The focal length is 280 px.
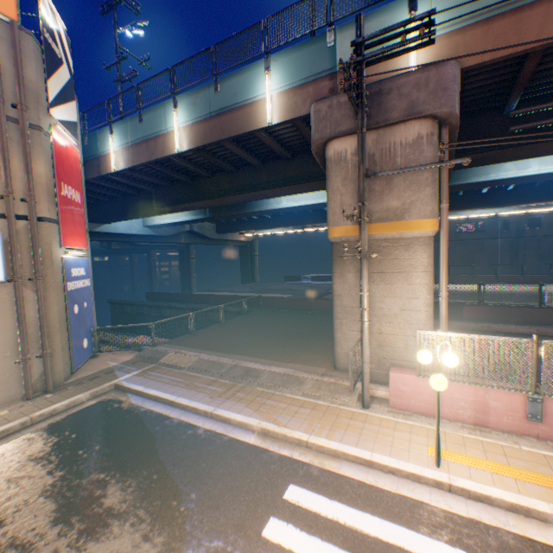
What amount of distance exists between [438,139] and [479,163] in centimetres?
495

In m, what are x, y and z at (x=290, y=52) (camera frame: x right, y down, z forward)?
(0.52, -8.26, 10.18)

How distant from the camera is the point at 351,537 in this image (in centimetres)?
429

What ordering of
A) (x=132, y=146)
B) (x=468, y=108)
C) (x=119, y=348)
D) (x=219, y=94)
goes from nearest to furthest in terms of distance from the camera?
(x=468, y=108) → (x=219, y=94) → (x=119, y=348) → (x=132, y=146)

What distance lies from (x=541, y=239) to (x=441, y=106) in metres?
44.7

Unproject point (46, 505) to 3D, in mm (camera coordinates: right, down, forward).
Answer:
(-4219, 4204, 5066)

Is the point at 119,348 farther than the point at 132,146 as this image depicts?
No

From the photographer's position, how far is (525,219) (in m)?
40.5

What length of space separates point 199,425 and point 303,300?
13542mm

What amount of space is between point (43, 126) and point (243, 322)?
41.5 ft

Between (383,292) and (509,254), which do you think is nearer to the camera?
(383,292)

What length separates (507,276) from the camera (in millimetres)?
31734

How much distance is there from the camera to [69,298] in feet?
34.1

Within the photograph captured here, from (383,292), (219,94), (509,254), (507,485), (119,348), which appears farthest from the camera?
(509,254)

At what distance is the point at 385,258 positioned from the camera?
858cm

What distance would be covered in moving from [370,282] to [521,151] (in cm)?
823

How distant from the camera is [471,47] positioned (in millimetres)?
7742

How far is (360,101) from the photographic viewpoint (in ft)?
22.6

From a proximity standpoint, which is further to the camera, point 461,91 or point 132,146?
point 132,146

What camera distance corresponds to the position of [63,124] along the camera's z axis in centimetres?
1075

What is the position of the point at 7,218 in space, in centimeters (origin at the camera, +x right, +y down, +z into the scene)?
(-826, -179, 848)

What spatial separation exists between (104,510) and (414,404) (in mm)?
7019

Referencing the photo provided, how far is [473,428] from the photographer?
642 cm
